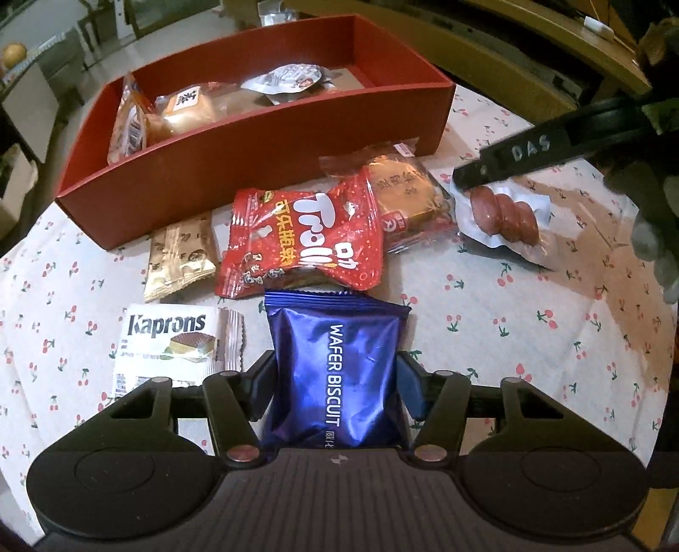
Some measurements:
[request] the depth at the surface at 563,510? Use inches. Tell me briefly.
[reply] Measured from the camera, the surface at 563,510 is 1.4 inches away.
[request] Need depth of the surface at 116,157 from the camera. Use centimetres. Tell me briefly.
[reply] In camera coordinates, the surface at 116,157 has a depth of 19.1 centimetres.
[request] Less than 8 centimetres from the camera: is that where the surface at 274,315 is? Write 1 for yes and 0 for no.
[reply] 0
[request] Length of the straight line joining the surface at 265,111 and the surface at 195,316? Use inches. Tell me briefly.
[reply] The surface at 195,316 lies at a distance from the surface at 265,111 of about 4.9 inches.
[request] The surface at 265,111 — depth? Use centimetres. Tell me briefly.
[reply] Relative to the camera, the surface at 265,111 sits at a depth of 16.1 centimetres.
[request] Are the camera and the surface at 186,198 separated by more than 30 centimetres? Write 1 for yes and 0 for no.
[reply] 0
